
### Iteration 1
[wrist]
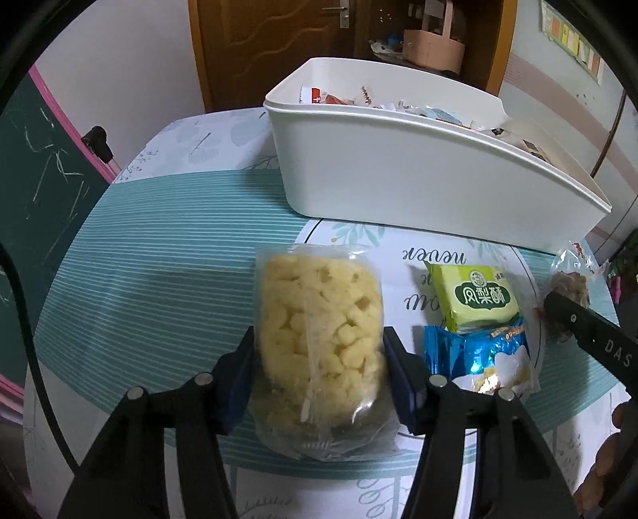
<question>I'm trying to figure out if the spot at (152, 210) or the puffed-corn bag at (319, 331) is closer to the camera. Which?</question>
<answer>The puffed-corn bag at (319, 331).</answer>
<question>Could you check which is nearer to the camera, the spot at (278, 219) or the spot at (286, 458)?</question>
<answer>The spot at (286, 458).</answer>
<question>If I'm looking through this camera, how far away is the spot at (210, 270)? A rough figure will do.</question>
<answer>About 15 centimeters.</answer>

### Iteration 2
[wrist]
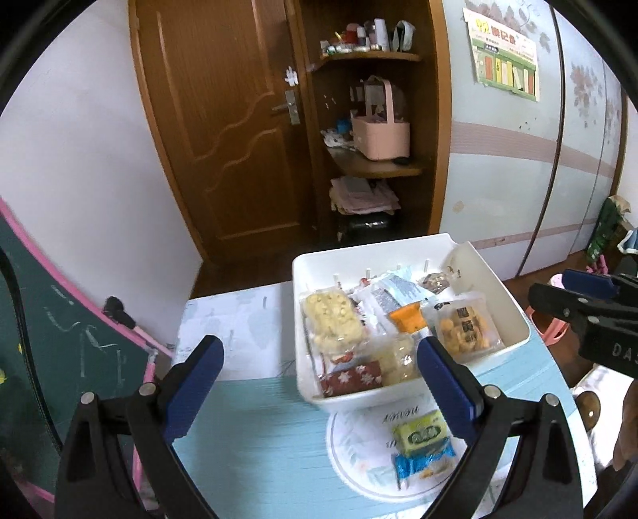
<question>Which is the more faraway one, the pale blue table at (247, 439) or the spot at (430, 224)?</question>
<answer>The spot at (430, 224).</answer>

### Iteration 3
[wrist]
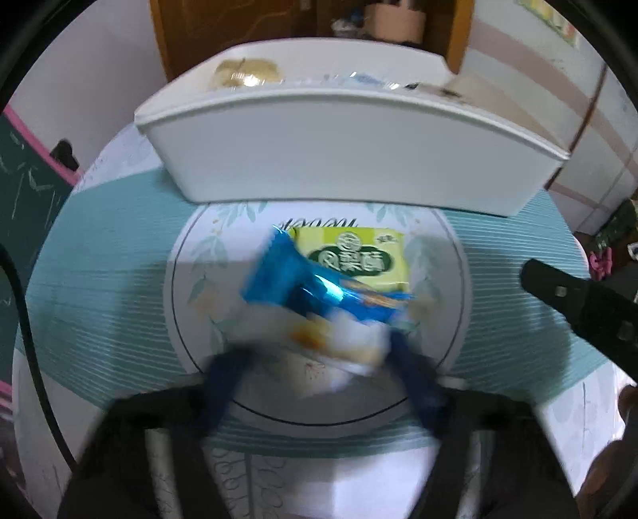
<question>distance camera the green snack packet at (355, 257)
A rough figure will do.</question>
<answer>About 13 centimeters.</answer>

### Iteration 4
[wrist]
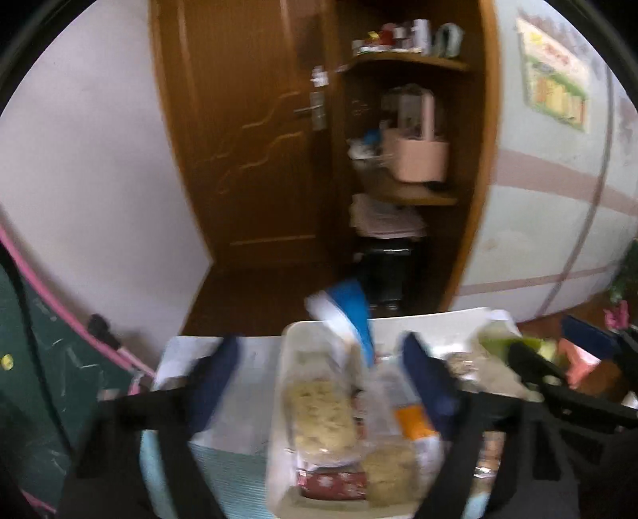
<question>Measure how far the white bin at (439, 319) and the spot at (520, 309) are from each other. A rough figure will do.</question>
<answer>About 108 centimeters.</answer>
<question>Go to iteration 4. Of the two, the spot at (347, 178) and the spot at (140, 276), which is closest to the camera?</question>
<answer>The spot at (140, 276).</answer>

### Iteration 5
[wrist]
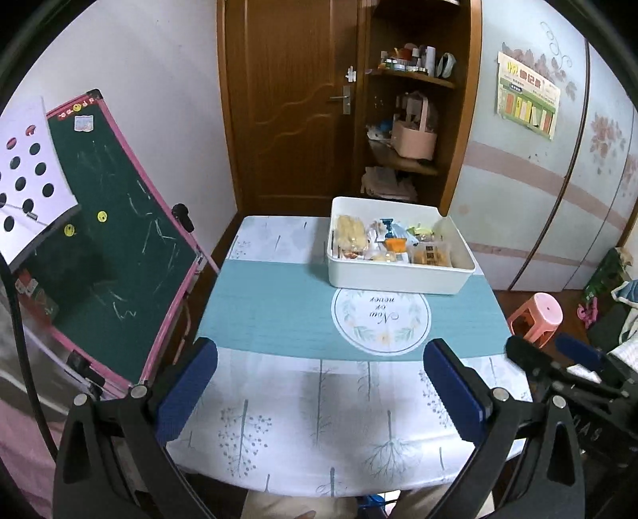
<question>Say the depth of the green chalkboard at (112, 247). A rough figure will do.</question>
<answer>About 44 centimeters.</answer>
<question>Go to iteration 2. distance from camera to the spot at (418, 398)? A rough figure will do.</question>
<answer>About 28 centimeters.</answer>
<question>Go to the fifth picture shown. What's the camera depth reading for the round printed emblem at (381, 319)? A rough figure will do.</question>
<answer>About 45 centimeters.</answer>
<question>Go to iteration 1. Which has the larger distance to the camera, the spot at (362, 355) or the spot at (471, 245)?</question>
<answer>The spot at (471, 245).</answer>
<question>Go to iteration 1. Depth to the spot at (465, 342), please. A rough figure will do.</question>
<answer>About 10 centimeters.</answer>
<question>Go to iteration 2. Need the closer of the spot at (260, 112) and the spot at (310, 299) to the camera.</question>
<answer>The spot at (310, 299).</answer>
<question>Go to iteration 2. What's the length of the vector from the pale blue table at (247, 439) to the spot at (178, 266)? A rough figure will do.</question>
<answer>About 124 centimeters.</answer>
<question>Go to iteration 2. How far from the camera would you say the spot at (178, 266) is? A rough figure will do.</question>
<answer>About 126 centimeters.</answer>
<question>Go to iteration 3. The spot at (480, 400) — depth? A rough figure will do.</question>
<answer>About 6 centimeters.</answer>
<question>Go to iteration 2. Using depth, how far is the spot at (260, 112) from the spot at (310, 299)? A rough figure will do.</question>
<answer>About 113 centimeters.</answer>
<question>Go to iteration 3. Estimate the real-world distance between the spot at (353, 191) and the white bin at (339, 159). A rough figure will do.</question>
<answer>About 3 centimeters.</answer>
